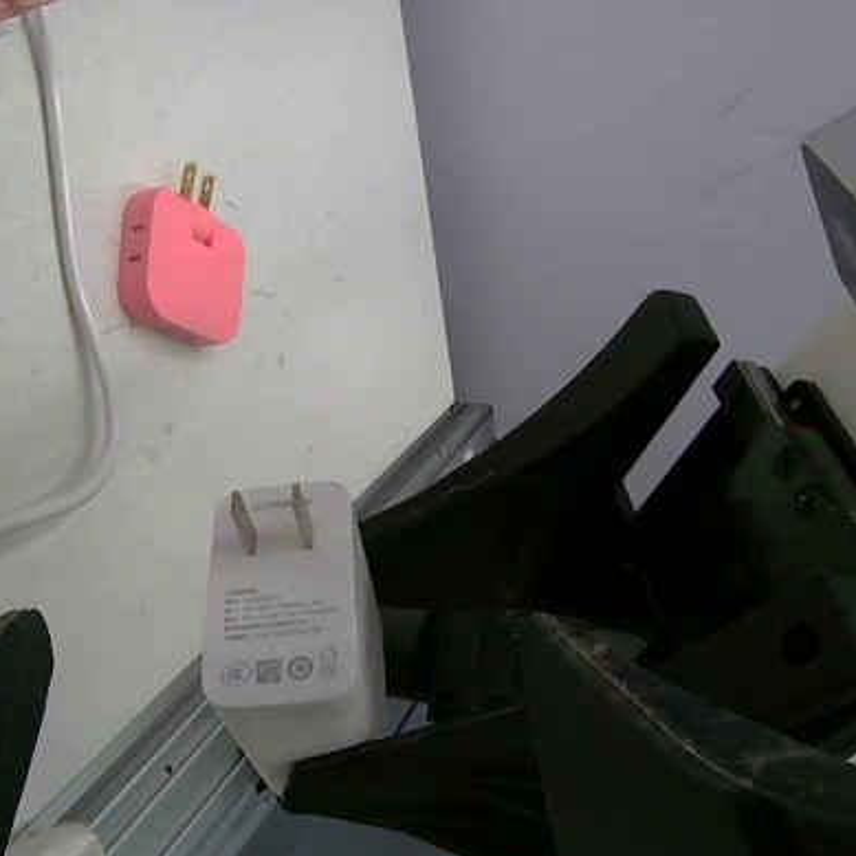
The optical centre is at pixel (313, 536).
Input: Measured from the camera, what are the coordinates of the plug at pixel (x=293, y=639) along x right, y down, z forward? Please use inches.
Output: (-0.2, 0.8, 6.9)
